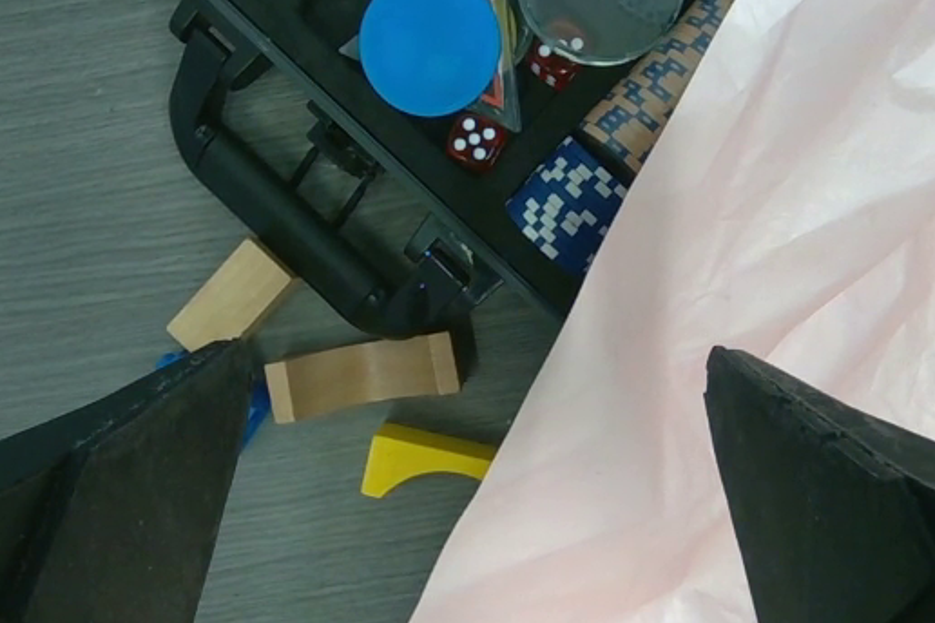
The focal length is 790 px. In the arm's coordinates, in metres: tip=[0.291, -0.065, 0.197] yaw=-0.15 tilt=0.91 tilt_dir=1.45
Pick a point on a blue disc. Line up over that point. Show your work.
Blue disc: pixel (428, 24)
Where the gripper would land: (495, 322)
Gap right in the image ~ -0.021 m
Gap up in the image ~ 0.105 m
Image right, in the arm's axes = (cos(yaw), sin(yaw)) = (cos(-0.15), sin(-0.15)) = (0.989, -0.149)
Image up, in the arm's axes = (-sin(yaw), cos(yaw)) = (0.149, 0.989)
Move = gap right * image right + gap up * image up = -0.021 * (0.989, -0.149) + 0.105 * (0.149, 0.989) = (-0.005, 0.107) m
Target = tip + move = (0.291, -0.065) + (-0.005, 0.107) = (0.286, 0.042) m
Distance to move = sqrt((-0.005)**2 + 0.107**2) = 0.107 m
Lined up to begin with (within 0.02 m)? 0.107 >= 0.02, so no
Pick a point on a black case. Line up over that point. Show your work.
Black case: pixel (250, 26)
Where the gripper would land: (495, 322)
Gap right in the image ~ -0.086 m
Gap up in the image ~ 0.107 m
Image right, in the arm's axes = (cos(yaw), sin(yaw)) = (cos(-0.15), sin(-0.15)) = (0.989, -0.149)
Image up, in the arm's axes = (-sin(yaw), cos(yaw)) = (0.149, 0.989)
Move = gap right * image right + gap up * image up = -0.086 * (0.989, -0.149) + 0.107 * (0.149, 0.989) = (-0.069, 0.119) m
Target = tip + move = (0.291, -0.065) + (-0.069, 0.119) = (0.222, 0.054) m
Distance to move = sqrt((-0.069)**2 + 0.119**2) = 0.138 m
Lined up to begin with (within 0.02 m)? 0.138 >= 0.02, so no
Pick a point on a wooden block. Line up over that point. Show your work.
Wooden block: pixel (321, 383)
Where the gripper would land: (495, 322)
Gap right in the image ~ -0.071 m
Gap up in the image ~ -0.025 m
Image right, in the arm's axes = (cos(yaw), sin(yaw)) = (cos(-0.15), sin(-0.15)) = (0.989, -0.149)
Image up, in the arm's axes = (-sin(yaw), cos(yaw)) = (0.149, 0.989)
Move = gap right * image right + gap up * image up = -0.071 * (0.989, -0.149) + (-0.025) * (0.149, 0.989) = (-0.074, -0.014) m
Target = tip + move = (0.291, -0.065) + (-0.074, -0.014) = (0.217, -0.079) m
Distance to move = sqrt((-0.074)**2 + (-0.014)**2) = 0.075 m
Lined up to begin with (within 0.02 m)? 0.075 >= 0.02, so no
